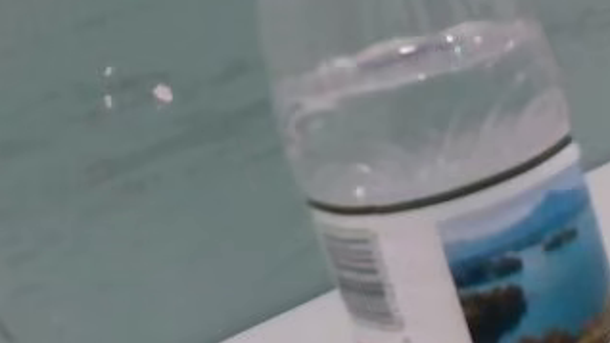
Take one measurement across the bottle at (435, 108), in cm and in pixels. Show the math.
Physical size ≈ 6.2 cm
Edge pixels: (289, 156), (557, 69)
Size in the image = √((557 − 289)² + (156 − 69)²) = 282 px
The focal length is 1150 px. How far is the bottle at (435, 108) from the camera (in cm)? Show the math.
Depth = focal length × physical size / size in the image = 1150 × 6.2 / 282 = 25.3 cm
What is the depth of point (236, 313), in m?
0.565
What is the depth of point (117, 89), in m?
0.530
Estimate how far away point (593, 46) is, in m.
0.639
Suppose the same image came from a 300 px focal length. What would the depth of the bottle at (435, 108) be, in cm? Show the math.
Depth = focal length × physical size / size in the image = 300 × 6.2 / 282 = 6.6 cm
